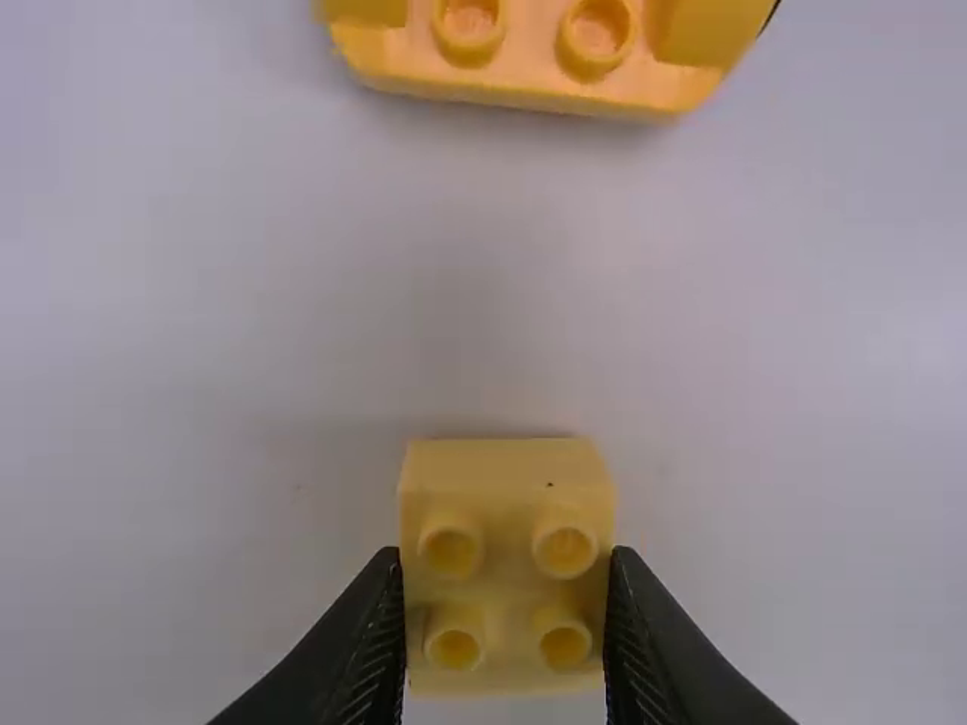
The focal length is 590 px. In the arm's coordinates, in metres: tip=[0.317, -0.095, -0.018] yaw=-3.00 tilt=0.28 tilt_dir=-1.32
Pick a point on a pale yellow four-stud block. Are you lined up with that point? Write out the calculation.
Pale yellow four-stud block: at (505, 499)
Spot straight below the gripper: (499, 582)
Error right in the image ≈ 0.002 m
Error up in the image ≈ 0.018 m
Image right, in the arm's axes = (cos(yaw), sin(yaw)) = (cos(-3.00), sin(-3.00)) = (-0.990, -0.141)
Image up, in the arm's axes = (-sin(yaw), cos(yaw)) = (0.141, -0.990)
Move = error right × image right + error up × image up = 0.002 × (-0.990, -0.141) + 0.018 × (0.141, -0.990) = (0.001, -0.018) m
Goal = tip + move = (0.317, -0.095) + (0.001, -0.018) = (0.318, -0.113) m
Distance to move = √(0.001² + (-0.018)²) = 0.018 m
Lined up (within 0.02 m)? 0.018 < 0.02, so yes
